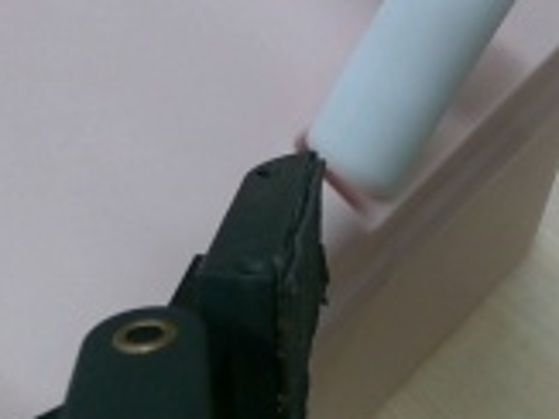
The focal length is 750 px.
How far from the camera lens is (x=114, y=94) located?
0.499 feet

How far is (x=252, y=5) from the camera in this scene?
15.4cm

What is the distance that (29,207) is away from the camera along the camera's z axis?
147 mm

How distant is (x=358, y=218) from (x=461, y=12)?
0.040 meters

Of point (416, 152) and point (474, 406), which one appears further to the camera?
point (474, 406)

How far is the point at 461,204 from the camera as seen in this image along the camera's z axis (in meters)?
0.155

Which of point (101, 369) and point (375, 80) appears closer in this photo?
point (101, 369)

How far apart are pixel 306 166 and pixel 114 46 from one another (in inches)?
2.98

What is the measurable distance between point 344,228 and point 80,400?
2.77 inches

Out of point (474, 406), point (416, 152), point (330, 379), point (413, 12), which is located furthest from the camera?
point (474, 406)

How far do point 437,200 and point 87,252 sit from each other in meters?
0.066

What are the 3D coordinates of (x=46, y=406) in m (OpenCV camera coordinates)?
(-0.032, 0.028, 0.112)

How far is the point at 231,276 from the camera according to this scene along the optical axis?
0.072 meters

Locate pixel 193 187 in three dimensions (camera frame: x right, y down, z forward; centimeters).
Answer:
(-1.5, -0.4, 14.1)

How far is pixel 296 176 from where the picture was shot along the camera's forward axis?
93 mm

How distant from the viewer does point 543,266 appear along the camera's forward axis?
0.878ft

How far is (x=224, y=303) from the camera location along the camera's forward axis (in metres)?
0.073
